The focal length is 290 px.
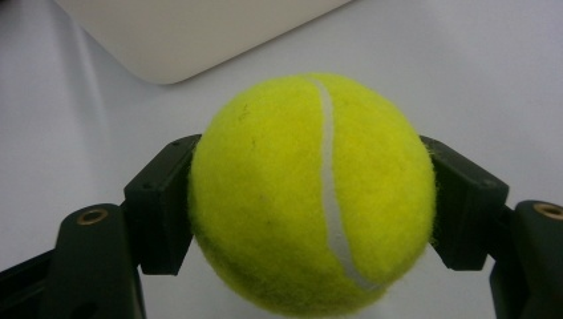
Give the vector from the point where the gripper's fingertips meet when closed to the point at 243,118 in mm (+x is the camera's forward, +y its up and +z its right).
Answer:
(-41, 17, -18)

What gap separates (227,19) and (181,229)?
0.14 meters

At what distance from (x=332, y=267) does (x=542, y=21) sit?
26.1 centimetres

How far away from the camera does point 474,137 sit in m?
0.19

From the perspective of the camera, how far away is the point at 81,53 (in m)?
0.24

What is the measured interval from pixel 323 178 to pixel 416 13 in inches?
8.52

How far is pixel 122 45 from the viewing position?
169mm

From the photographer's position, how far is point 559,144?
181 millimetres

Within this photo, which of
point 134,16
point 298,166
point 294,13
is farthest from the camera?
point 294,13

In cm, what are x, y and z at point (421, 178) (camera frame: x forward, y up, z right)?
(7.1, -0.5, 3.5)

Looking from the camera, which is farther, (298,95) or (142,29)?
(142,29)

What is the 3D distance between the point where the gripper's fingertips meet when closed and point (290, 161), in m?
0.05

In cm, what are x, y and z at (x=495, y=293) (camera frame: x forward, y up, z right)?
(6.8, -3.2, 5.1)

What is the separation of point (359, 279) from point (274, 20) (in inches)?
7.10

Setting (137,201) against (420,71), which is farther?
(420,71)

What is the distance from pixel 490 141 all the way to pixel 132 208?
20.8 cm

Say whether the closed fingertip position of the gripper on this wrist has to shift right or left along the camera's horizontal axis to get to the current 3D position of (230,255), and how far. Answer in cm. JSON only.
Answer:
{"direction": "left", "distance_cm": 2.1}

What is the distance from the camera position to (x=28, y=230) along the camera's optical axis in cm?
19.4

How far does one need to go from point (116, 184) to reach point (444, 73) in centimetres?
24.2

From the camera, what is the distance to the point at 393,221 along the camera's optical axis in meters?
0.07

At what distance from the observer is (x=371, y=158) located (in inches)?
2.58

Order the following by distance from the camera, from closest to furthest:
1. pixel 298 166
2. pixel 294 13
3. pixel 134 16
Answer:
pixel 298 166 < pixel 134 16 < pixel 294 13

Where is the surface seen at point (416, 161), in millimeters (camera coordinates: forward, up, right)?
(72, -1, 34)

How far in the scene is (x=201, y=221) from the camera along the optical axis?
0.07m

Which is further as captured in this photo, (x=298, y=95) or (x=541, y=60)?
(x=541, y=60)

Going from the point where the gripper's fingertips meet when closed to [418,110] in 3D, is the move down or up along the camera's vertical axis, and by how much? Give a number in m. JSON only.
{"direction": "up", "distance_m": 0.039}

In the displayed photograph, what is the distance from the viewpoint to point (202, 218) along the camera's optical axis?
7.4cm
